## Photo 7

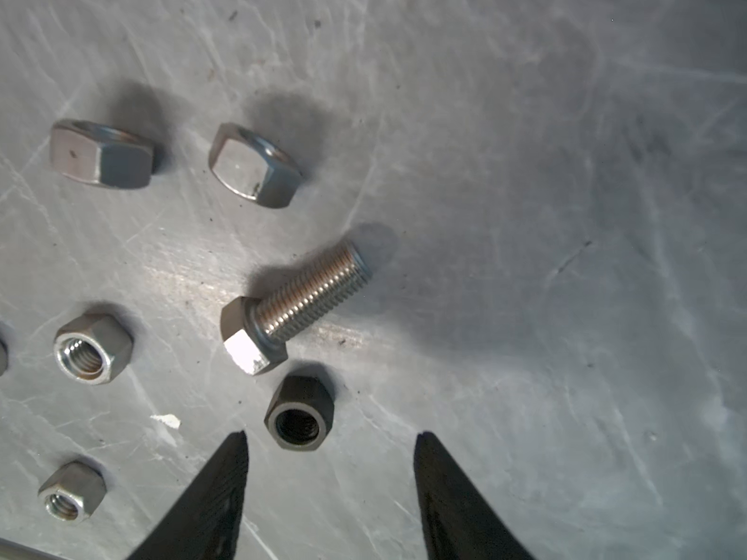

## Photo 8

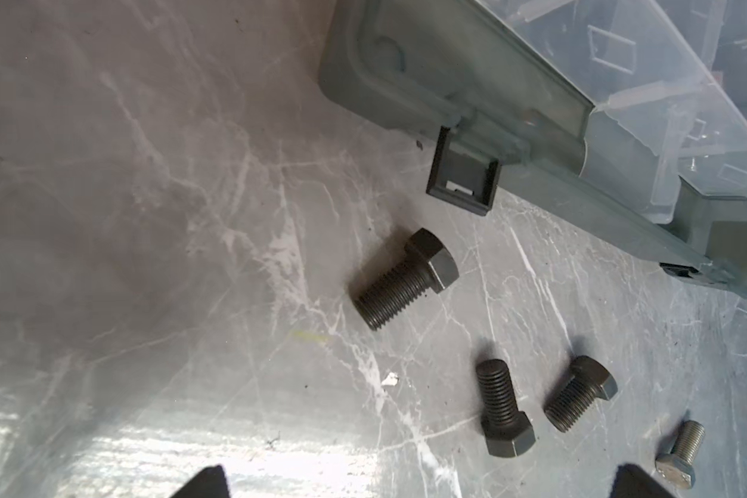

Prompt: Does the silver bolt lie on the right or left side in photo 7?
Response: Left.

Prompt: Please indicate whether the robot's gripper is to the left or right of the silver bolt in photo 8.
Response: Left.

